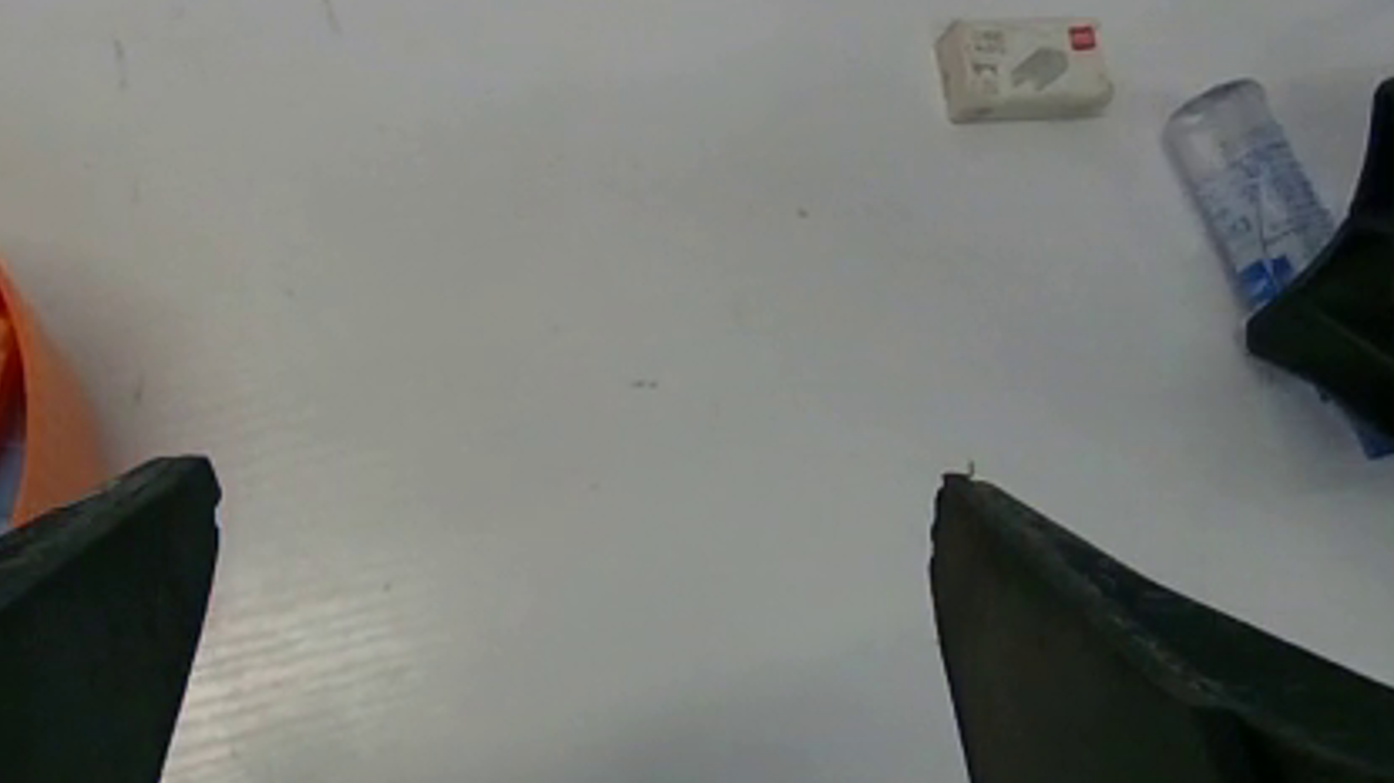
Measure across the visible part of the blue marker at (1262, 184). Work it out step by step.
True span ≈ 3.6 cm
Edges: (1205, 213), (1301, 165)
Apparent span = √((1301 − 1205)² + (213 − 165)²) = 107 px
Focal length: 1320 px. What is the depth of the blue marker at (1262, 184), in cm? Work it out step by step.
Depth = focal length × true span / apparent span = 1320 × 3.6 / 107 = 44.4 cm
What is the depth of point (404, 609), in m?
0.36
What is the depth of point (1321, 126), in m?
0.46
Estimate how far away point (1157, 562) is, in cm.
40.4
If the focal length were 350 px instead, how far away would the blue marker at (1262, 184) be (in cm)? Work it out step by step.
Depth = focal length × true span / apparent span = 350 × 3.6 / 107 = 11.8 cm
